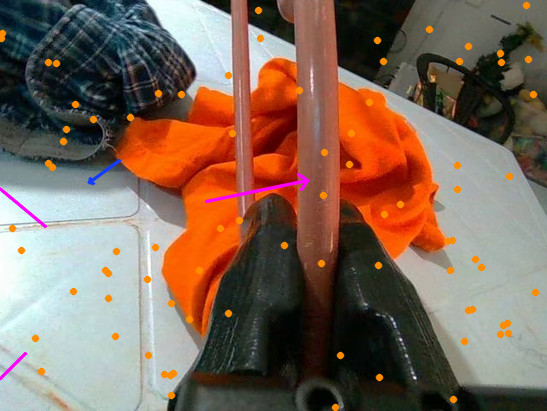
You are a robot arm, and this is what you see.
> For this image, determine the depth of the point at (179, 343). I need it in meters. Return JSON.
{"answer_m": 0.160}
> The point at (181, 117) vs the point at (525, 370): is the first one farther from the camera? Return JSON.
{"answer": true}
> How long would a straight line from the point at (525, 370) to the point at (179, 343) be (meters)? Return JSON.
{"answer_m": 0.229}
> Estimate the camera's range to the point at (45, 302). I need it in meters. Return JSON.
{"answer_m": 0.152}
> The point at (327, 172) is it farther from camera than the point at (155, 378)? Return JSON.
{"answer": false}
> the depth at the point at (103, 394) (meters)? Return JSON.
{"answer_m": 0.135}
